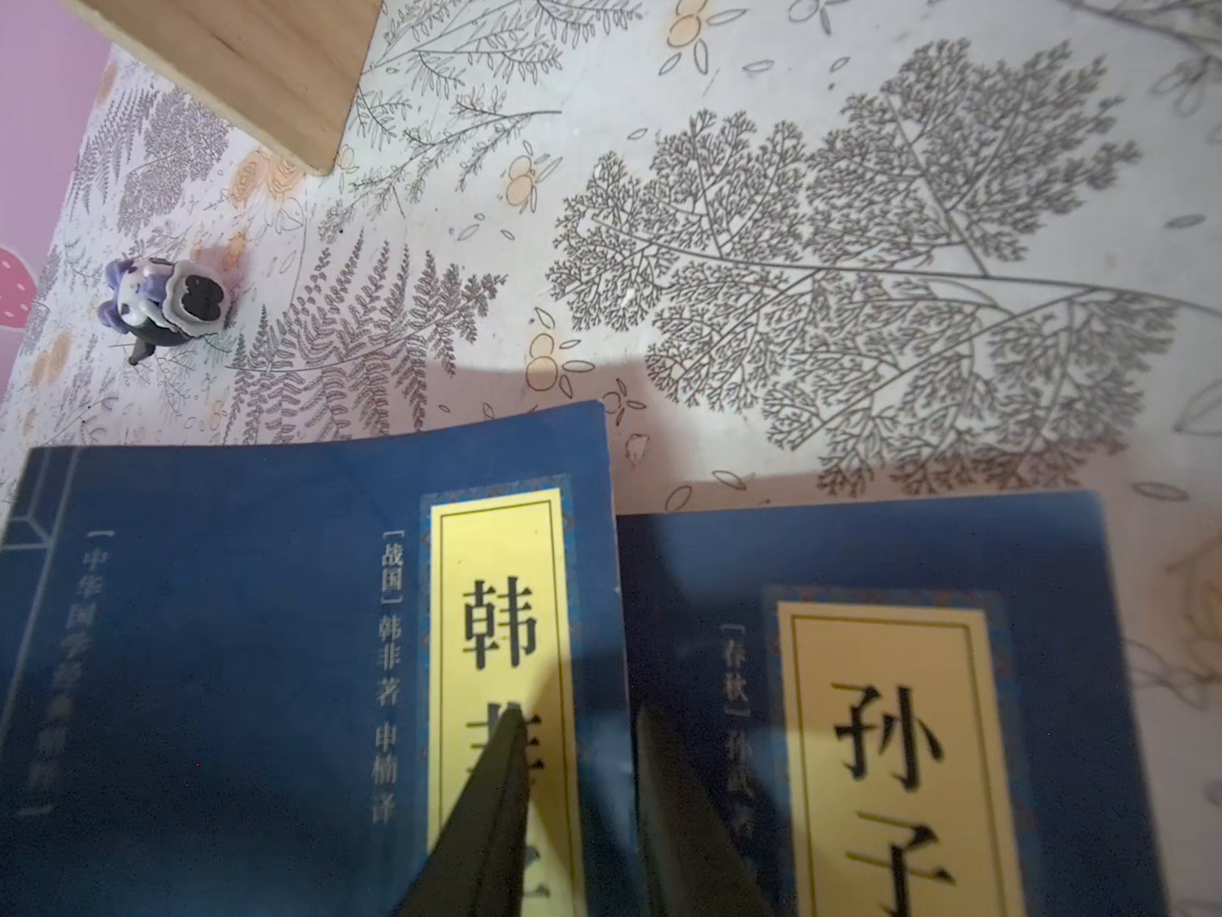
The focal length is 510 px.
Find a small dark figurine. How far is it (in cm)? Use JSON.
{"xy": [170, 300], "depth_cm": 22.4}
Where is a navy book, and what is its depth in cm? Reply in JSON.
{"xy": [266, 628], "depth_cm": 10.6}
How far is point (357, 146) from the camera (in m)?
0.217
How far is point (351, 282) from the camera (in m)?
0.201
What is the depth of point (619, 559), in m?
0.103
